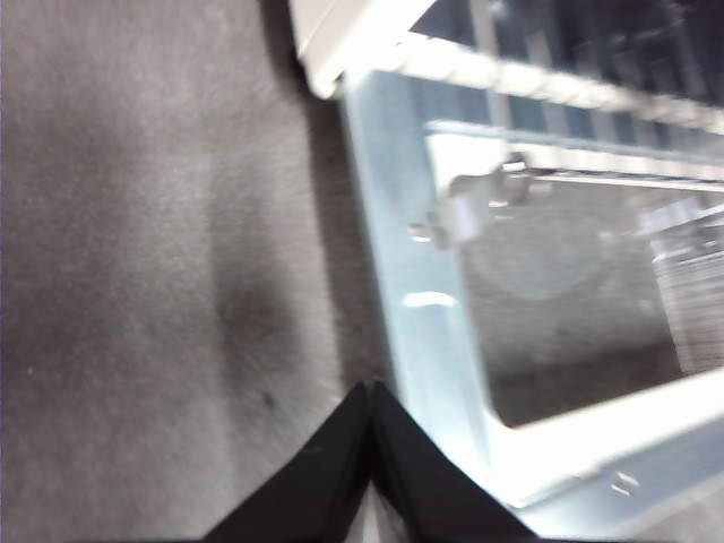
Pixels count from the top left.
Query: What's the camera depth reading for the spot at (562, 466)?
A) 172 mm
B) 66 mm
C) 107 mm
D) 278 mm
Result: A
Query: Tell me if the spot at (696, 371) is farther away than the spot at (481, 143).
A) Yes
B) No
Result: A
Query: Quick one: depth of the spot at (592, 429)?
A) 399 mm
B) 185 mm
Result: B
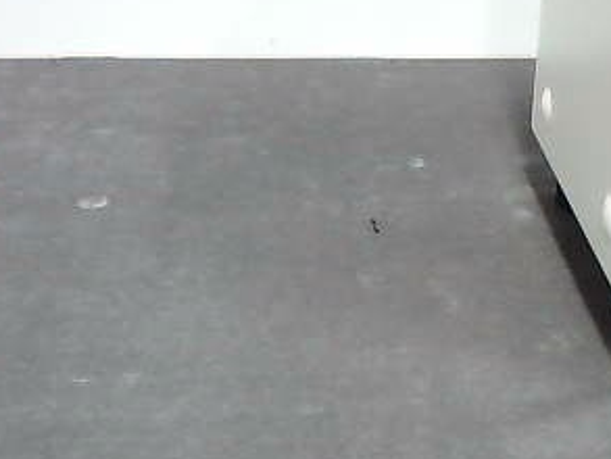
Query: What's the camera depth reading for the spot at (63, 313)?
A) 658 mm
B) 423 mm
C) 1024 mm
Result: B
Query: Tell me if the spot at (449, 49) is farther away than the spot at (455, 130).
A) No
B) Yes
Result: B
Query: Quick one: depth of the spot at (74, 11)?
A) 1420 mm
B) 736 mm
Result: B
